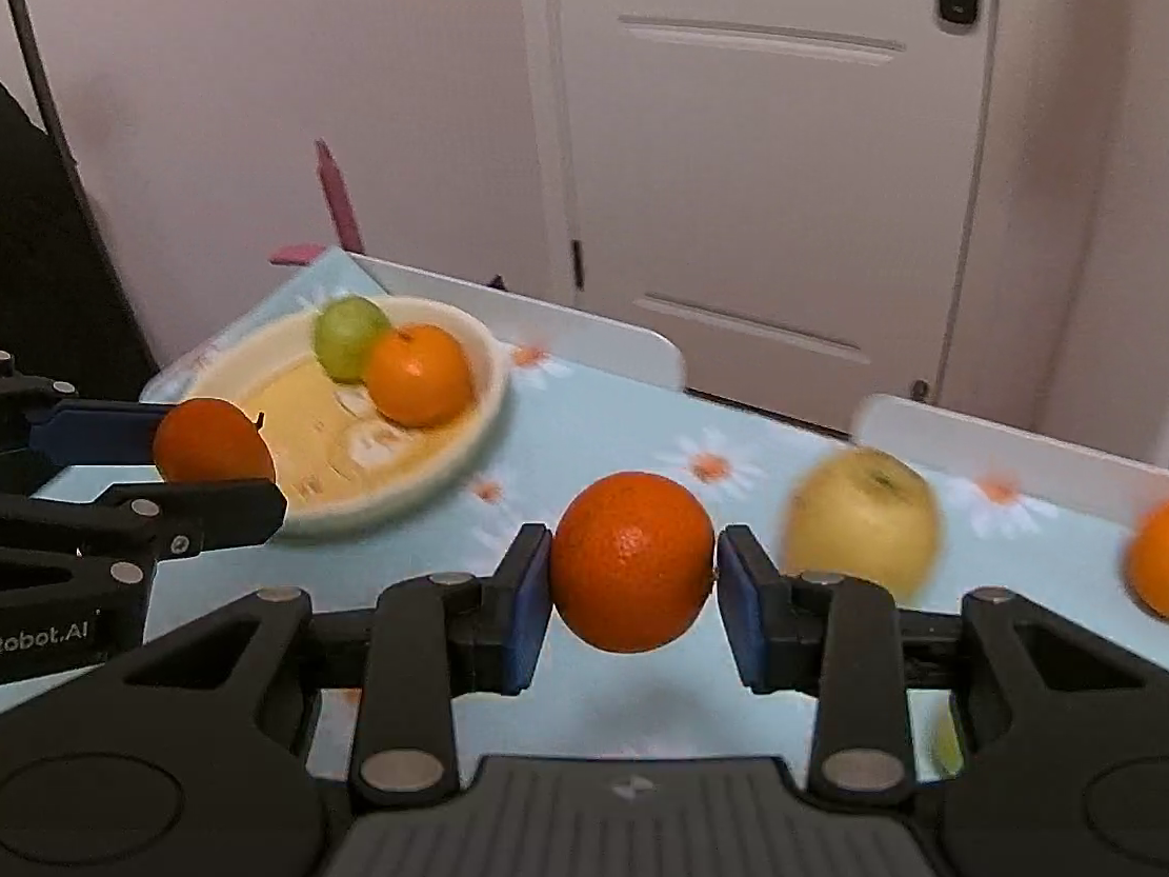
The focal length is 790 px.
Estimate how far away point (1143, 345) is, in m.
0.508
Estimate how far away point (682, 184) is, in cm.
143.1
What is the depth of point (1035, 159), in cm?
106.9
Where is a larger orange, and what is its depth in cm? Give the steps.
Pixel: (632, 543)
Edge pixels: (632, 472), (632, 652)
Span in pixels = 652 - 472 = 180 px
Real span ≈ 3.2 cm
Depth = focal length * real span / span in pixels = 790 * 3.2 / 180 = 14.0 cm
